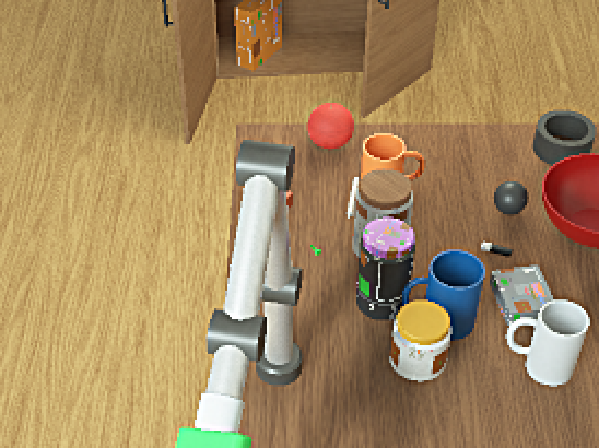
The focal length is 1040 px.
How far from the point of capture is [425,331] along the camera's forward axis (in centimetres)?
144.7

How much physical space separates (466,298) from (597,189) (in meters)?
0.417

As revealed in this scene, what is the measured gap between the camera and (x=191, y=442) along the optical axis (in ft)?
3.615

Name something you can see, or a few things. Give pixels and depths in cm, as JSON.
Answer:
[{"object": "jar", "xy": [383, 267], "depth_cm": 150.0}, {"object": "mug", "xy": [551, 348], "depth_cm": 144.7}]

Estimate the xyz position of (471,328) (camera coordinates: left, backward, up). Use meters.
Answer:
(-0.258, -1.562, -0.158)

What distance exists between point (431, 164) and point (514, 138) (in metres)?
0.172

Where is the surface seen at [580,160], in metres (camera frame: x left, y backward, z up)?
(-0.469, -1.763, 0.104)

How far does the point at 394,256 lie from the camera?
1.489 meters

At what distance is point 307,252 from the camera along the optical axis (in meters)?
1.693

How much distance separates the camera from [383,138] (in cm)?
177.9

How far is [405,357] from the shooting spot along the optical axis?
1470 mm

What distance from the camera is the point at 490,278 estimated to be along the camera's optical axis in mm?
1635

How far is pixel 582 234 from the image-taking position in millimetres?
1637

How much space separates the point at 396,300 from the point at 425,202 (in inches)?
11.17
